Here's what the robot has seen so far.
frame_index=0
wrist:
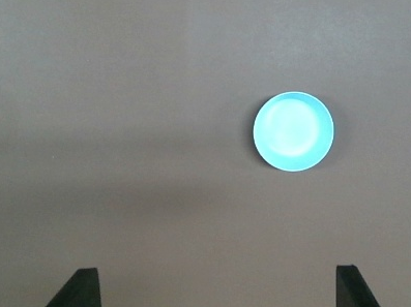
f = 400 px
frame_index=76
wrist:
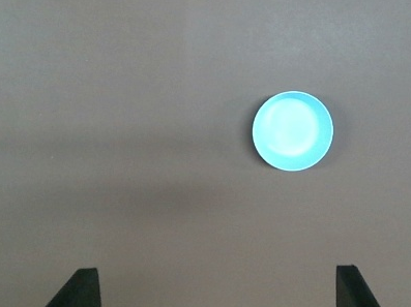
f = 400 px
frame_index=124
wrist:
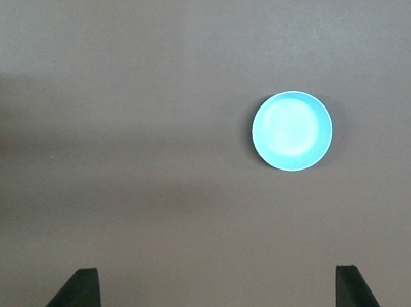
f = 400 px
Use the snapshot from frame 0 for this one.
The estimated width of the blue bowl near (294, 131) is five inches.
